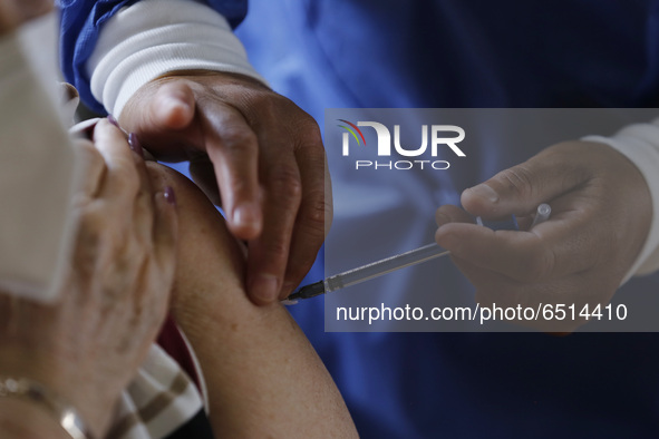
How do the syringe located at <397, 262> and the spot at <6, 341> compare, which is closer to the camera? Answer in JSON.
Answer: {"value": "spot at <6, 341>"}
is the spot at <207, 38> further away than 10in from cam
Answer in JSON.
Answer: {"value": true}
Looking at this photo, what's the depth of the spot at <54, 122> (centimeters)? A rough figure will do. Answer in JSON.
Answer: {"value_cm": 25}
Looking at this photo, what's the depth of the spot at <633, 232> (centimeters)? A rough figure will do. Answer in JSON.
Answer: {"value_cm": 41}
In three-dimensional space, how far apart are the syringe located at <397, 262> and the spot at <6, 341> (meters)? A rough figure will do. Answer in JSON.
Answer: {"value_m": 0.17}
